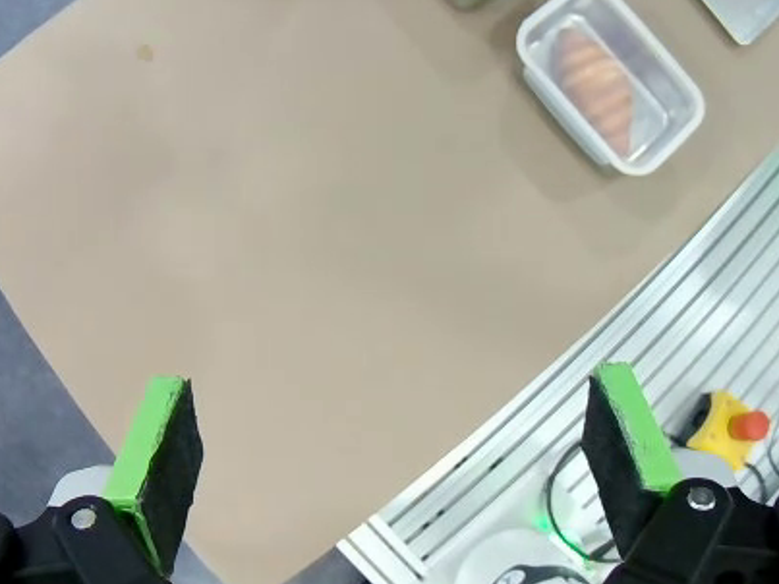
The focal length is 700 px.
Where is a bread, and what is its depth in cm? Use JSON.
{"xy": [592, 78], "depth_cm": 70.3}
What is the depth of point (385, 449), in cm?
62.8
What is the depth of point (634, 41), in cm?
68.5
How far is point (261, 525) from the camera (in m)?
0.602
